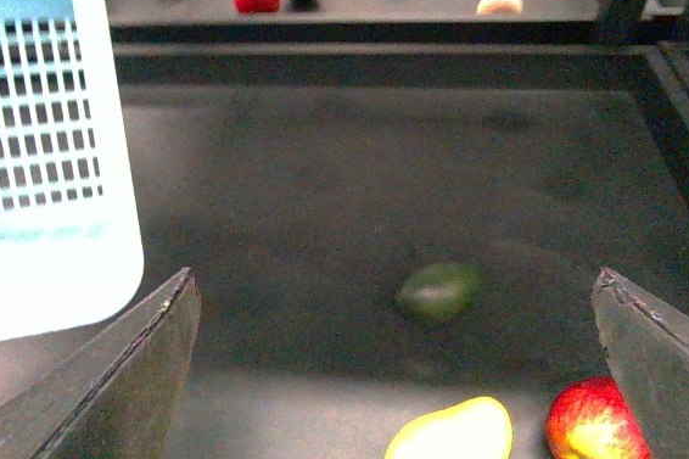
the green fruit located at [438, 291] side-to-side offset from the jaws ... 0.08 metres to the right
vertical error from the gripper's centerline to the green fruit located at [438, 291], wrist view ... 0.27 metres down
